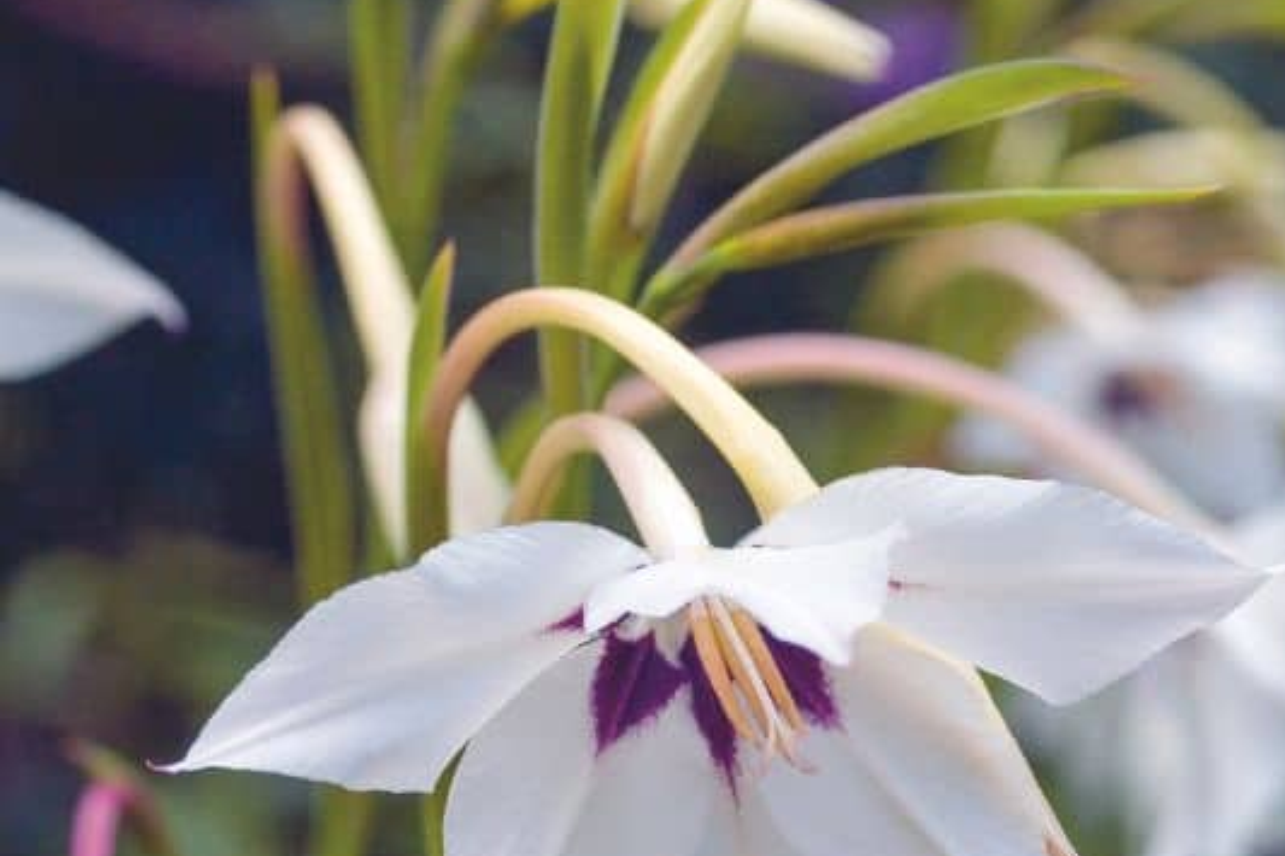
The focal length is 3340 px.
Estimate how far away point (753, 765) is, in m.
0.260
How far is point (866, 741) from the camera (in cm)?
25.6
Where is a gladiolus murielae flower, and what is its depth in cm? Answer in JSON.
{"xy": [736, 739], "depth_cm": 26.2}
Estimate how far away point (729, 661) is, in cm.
26.2
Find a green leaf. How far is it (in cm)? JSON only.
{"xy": [885, 227], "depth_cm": 25.8}
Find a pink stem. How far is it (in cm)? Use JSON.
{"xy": [941, 387], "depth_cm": 30.6}
